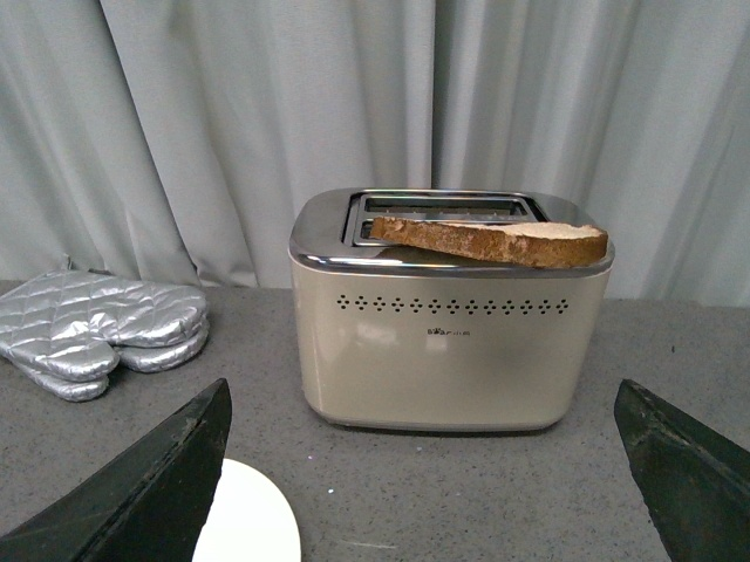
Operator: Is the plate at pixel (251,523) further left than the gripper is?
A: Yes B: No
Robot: A
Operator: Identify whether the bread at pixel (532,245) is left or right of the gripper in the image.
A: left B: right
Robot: B
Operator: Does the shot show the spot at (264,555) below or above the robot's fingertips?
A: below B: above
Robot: A
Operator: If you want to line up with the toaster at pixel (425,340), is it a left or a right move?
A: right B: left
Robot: A
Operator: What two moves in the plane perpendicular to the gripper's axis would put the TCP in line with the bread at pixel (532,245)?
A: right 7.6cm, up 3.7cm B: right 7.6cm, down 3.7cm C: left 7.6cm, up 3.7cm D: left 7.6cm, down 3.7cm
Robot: B
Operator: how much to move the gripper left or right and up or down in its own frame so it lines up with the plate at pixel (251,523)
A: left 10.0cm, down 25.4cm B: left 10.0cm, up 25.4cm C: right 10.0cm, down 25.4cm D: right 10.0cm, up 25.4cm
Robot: A
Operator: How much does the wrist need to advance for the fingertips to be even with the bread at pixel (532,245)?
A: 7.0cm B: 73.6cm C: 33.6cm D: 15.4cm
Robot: D
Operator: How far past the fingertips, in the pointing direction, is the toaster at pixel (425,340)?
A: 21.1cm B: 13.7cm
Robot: A
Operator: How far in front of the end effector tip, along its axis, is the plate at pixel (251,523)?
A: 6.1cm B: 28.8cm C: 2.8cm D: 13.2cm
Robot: D
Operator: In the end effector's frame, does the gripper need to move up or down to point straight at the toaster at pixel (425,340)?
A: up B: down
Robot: B
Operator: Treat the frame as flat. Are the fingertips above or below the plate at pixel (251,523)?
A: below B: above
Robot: B
